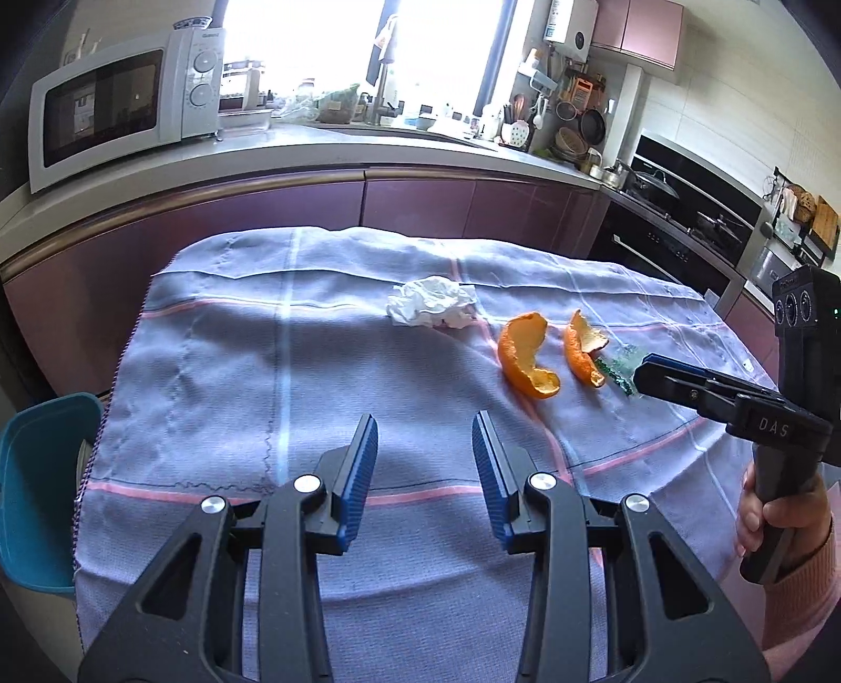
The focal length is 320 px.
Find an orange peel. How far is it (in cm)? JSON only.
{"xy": [524, 333], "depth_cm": 24.0}
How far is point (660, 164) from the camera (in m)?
1.331
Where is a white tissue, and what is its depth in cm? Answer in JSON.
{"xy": [430, 302], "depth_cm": 22.2}
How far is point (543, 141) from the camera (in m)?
1.646
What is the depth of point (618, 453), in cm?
19.5
